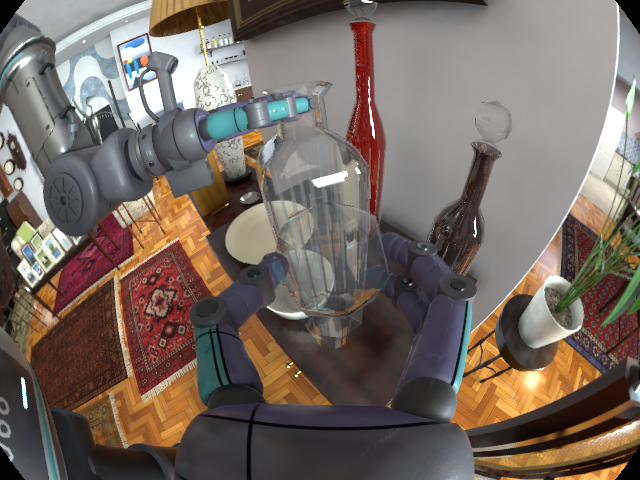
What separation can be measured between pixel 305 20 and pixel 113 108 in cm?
487.5

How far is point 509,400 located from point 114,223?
4.362 meters

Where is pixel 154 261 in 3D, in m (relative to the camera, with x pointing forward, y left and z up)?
(1.703, 1.505, -0.196)

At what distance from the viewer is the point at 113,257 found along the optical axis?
70.91 inches

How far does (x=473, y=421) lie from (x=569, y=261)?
1.797 m

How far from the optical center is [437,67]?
237 millimetres

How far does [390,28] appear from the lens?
24.1cm

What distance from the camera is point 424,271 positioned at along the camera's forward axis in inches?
2.56

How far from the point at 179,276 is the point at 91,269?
5.089 ft

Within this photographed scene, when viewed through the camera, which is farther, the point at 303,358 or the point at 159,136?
the point at 303,358

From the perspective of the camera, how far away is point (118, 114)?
2.540m

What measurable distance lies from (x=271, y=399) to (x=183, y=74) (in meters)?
4.990

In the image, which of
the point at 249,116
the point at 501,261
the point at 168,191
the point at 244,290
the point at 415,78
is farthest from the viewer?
the point at 168,191

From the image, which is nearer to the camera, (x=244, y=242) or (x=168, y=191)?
(x=244, y=242)

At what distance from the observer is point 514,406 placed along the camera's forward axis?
684mm

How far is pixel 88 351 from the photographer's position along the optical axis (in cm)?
103.2

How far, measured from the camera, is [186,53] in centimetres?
274.6

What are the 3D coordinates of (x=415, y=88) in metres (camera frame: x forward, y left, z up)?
(0.287, -0.152, 0.241)

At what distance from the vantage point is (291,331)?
0.339 meters

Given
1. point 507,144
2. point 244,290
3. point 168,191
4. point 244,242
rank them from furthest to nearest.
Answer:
1. point 168,191
2. point 244,242
3. point 507,144
4. point 244,290

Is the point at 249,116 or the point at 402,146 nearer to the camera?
the point at 249,116

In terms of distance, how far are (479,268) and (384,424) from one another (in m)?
0.456

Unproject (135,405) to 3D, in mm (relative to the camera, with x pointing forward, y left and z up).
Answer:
(831, 1161, -1041)
